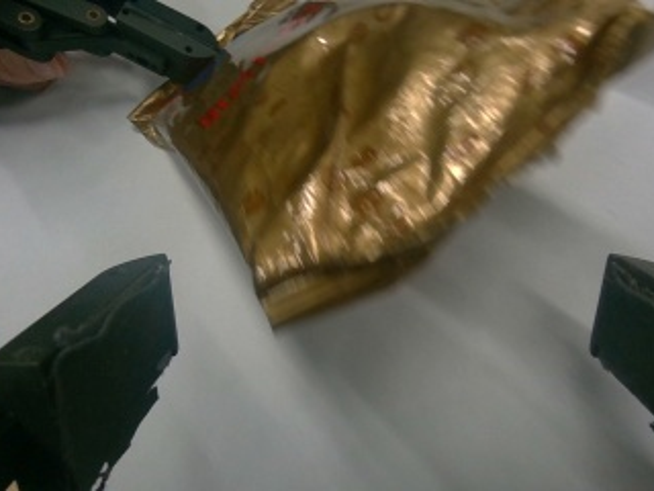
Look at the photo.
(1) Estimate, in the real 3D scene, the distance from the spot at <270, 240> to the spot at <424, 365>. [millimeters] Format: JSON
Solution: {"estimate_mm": 63}
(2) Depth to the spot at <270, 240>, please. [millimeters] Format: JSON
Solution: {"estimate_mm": 88}
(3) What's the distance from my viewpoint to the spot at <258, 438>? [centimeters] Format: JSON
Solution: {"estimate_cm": 13.0}
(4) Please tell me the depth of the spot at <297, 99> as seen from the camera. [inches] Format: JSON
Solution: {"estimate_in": 4.0}
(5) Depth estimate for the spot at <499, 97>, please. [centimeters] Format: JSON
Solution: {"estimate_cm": 7.9}
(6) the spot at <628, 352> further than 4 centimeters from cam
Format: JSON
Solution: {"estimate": true}
